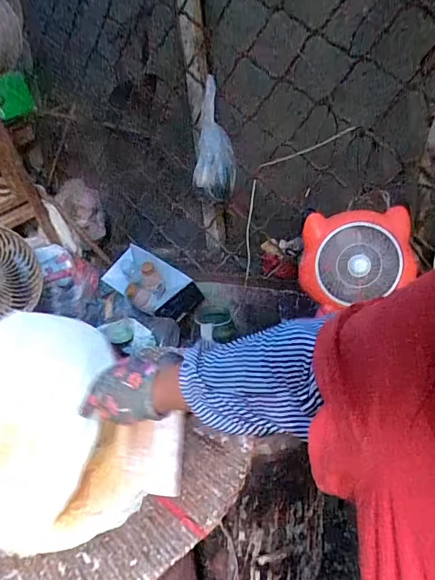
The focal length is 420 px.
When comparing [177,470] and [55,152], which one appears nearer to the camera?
[177,470]

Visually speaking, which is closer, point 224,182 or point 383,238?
point 383,238

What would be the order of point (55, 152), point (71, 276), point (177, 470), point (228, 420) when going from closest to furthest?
point (228, 420)
point (177, 470)
point (71, 276)
point (55, 152)

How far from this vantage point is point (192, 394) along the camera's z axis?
47.0 cm

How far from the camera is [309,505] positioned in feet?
2.812

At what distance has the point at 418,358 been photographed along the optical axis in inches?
8.48

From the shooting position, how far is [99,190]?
1803 millimetres

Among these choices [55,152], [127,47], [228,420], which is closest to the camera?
[228,420]

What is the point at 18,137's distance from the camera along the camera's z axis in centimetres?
177.6

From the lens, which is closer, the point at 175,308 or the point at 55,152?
the point at 175,308

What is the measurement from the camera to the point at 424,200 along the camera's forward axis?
0.994m

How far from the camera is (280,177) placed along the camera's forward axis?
1.144 meters

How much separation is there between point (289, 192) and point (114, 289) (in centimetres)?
67.0

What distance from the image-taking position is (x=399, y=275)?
956mm

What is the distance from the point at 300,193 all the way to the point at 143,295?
0.581 m

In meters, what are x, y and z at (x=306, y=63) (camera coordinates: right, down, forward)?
(0.212, -0.540, 1.004)

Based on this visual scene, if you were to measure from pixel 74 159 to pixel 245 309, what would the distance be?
1.005 m

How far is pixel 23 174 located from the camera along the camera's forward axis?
1435 mm

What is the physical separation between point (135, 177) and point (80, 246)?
1.162 feet

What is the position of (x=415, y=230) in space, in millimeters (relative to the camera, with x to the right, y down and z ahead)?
(473, -141, 1007)

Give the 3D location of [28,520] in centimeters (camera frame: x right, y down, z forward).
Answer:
(-25.5, 31.1, 56.9)

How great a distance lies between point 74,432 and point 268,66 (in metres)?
0.989

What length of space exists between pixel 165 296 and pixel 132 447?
821mm
